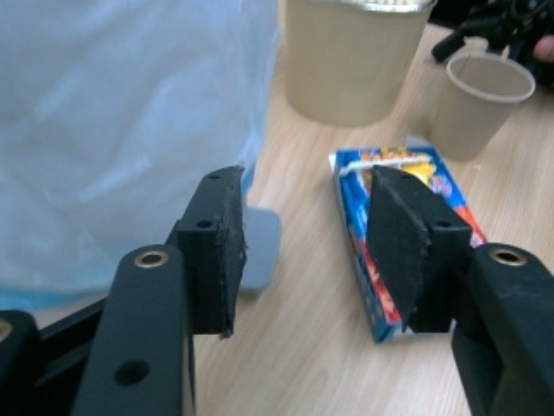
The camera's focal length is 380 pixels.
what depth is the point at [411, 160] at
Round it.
12 inches

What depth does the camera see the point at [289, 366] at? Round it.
10 inches

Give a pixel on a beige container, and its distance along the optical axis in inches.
[350, 58], 14 inches

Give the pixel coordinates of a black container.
There isn't a black container in this view.

